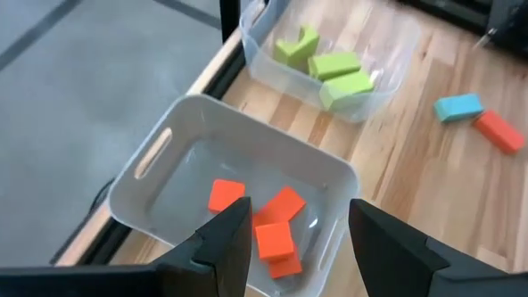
For a vector drawn from the red block seen at <491, 125> to the small red-orange cube seen at <276, 245> in image coordinates, does its horizontal component point left or right? Format: JSON
=> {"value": "left"}
If a sonar at the camera pinged, whose echo would come back last, the blue block seen at <457, 107> or the small red-orange cube seen at <276, 245>? Format: JSON
=> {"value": "the blue block"}
If the camera may only move in a straight line, which of the small red-orange cube seen at <276, 245> or the blue block seen at <457, 107> is the shorter trip to bump? Format: JSON
=> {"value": "the small red-orange cube"}
Would a sideways shift to the camera's left take the gripper toward or away from the red block seen at <491, 125>? Format: JSON
=> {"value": "away from"}
If the blue block seen at <457, 107> and the small red-orange cube seen at <276, 245> traded places in a tray, with the small red-orange cube seen at <276, 245> moving to where the blue block seen at <457, 107> is, which way in the image would the small red-orange cube seen at <276, 245> move, left or right? Format: JSON
=> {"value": "right"}
With respect to the blue block seen at <457, 107>, does a leftward slide of the gripper in the camera image move it toward it or away from it? Format: JSON
=> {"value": "away from it"}
